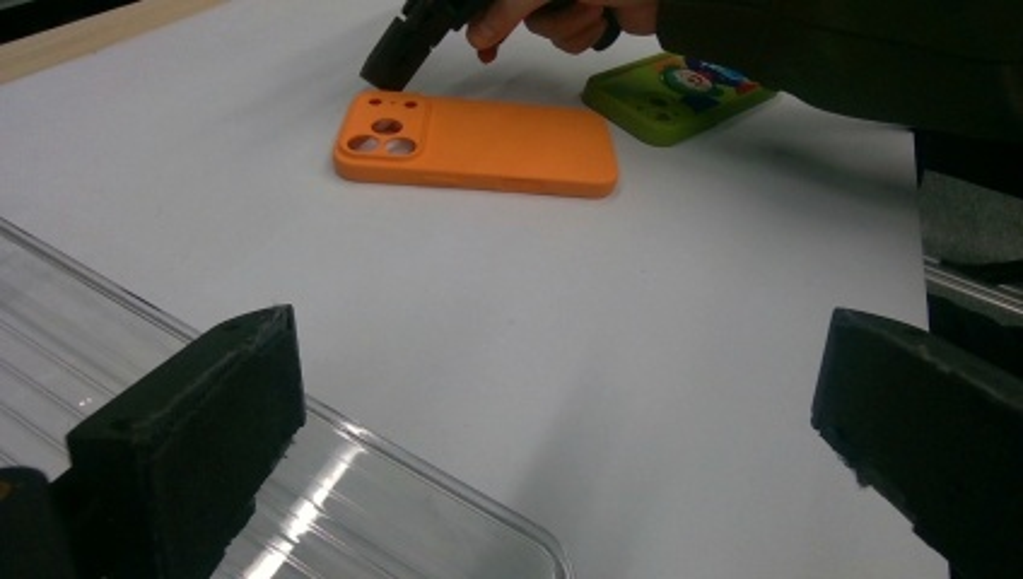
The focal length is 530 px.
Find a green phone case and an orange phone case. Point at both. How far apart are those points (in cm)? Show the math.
Green phone case: at (667, 95), depth ≈ 34.7 cm
Orange phone case: at (416, 138), depth ≈ 28.2 cm
Gap across the image ≈ 16.2 cm
Depth gap = 34.7 − 28.2 = 6.5 cm
Distance = √(gap across the image² + depth gap²) = √(16.2² + 6.5²) = 17.5 cm
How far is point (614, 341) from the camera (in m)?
0.22
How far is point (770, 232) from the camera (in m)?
0.28
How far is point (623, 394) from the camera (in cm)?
20.6
